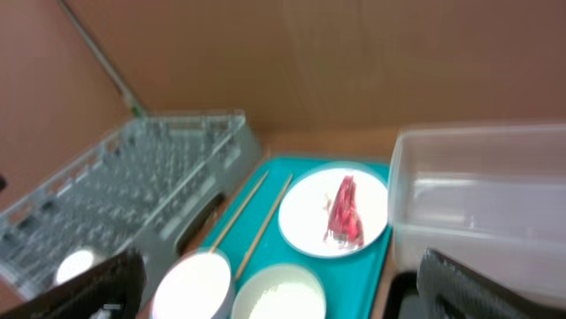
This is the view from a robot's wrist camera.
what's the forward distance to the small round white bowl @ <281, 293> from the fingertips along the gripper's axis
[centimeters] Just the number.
21.3
